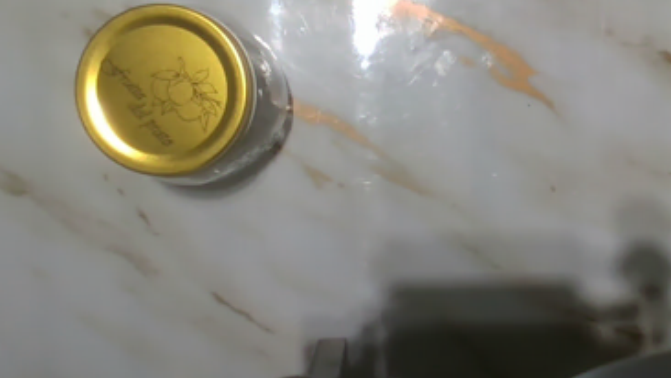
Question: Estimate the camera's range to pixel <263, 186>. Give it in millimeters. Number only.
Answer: 431

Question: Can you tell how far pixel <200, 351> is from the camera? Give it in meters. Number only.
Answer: 0.439

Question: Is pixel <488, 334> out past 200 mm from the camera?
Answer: yes

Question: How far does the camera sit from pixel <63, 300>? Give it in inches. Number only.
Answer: 17.4

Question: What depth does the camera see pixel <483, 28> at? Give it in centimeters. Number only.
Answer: 41.9

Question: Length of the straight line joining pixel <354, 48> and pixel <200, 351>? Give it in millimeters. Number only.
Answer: 176

